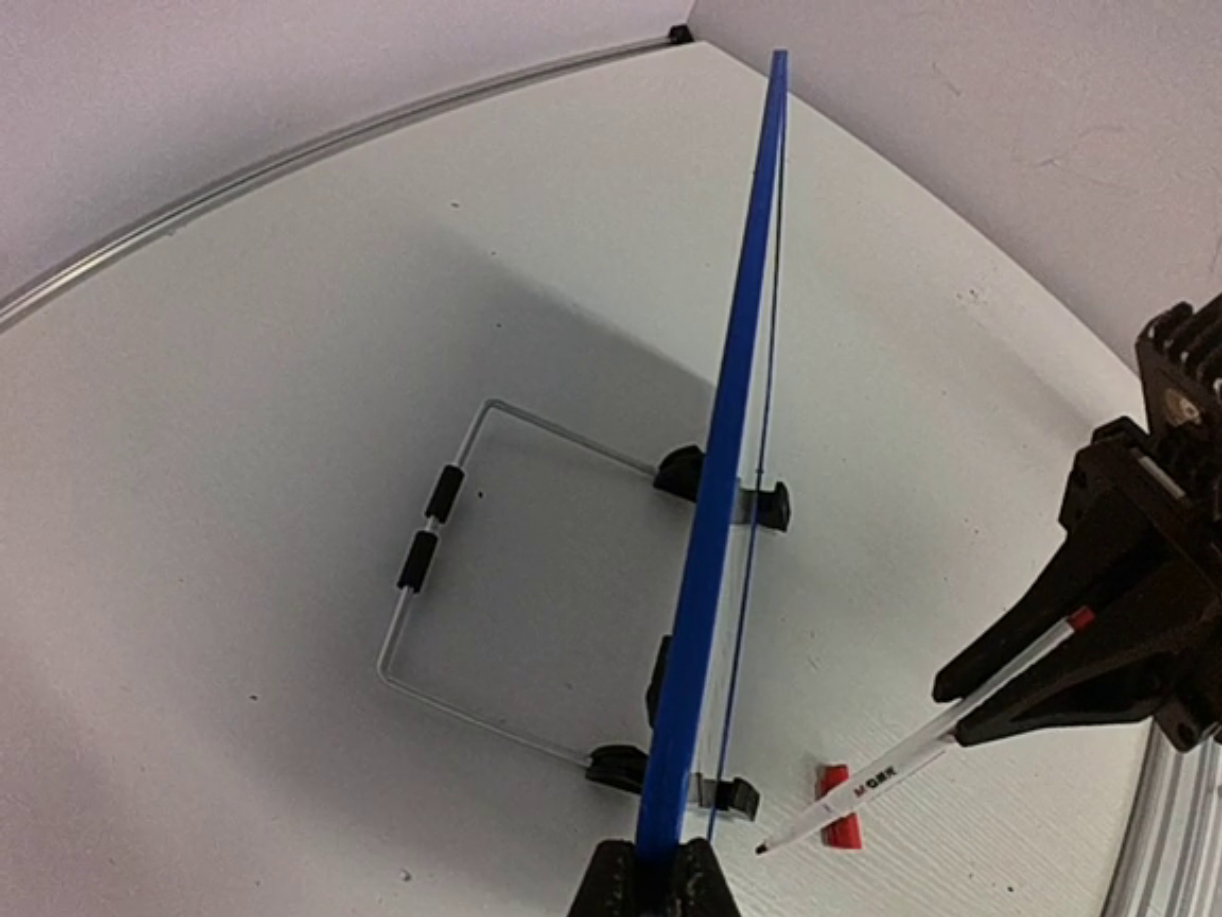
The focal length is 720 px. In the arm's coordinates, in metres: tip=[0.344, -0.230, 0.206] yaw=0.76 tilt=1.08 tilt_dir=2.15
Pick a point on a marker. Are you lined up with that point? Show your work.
Marker: at (926, 744)
Spot straight below the gripper: (502, 902)
Offset right in the picture ≈ 0.106 m
Offset up in the picture ≈ 0.040 m
Picture right, in the arm's axes = (cos(yaw), sin(yaw)) = (cos(0.76), sin(0.76)) = (0.725, 0.689)
Picture up, in the arm's axes = (-sin(yaw), cos(yaw)) = (-0.689, 0.725)
Move = offset right · picture right + offset up · picture up = 0.106 · (0.725, 0.689) + 0.040 · (-0.689, 0.725) = (0.049, 0.102) m
New position = tip + move = (0.344, -0.230) + (0.049, 0.102) = (0.393, -0.128) m
Length of the move = √(0.049² + 0.102²) = 0.113 m
Lined up (within 0.02 m)? 0.113 ≥ 0.02, so no
